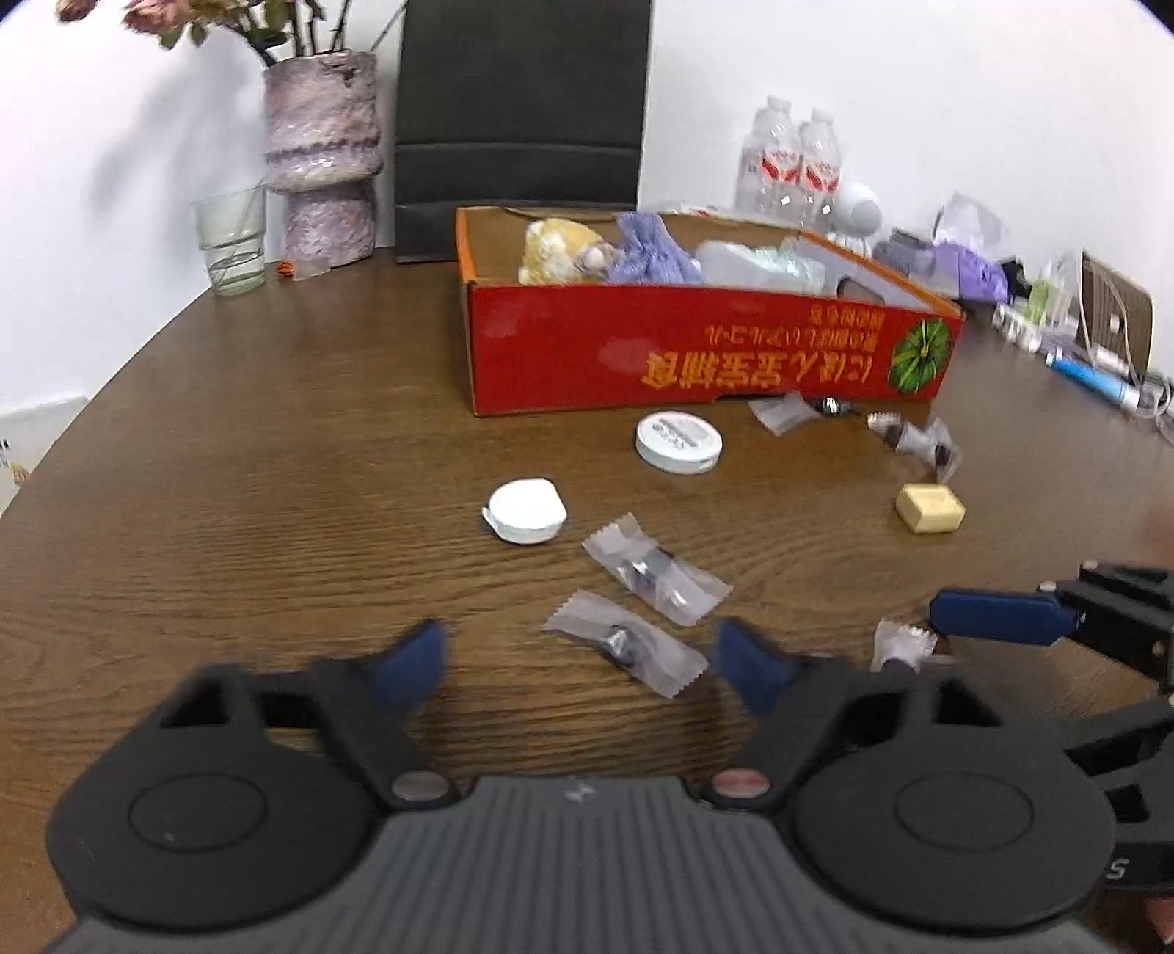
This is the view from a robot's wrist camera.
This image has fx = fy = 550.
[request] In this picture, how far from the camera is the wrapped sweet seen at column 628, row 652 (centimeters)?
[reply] I'd estimate 16.5 cm.
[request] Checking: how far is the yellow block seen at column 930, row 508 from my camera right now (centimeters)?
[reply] 22.3 cm.
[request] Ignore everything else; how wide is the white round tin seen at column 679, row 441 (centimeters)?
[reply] My estimate is 4.2 cm.
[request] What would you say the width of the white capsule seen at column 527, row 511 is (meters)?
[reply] 0.029 m or so.
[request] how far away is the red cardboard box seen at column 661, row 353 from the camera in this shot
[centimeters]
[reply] I'd estimate 27.4 cm.
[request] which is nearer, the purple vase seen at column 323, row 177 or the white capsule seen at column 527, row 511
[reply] Should be the white capsule.
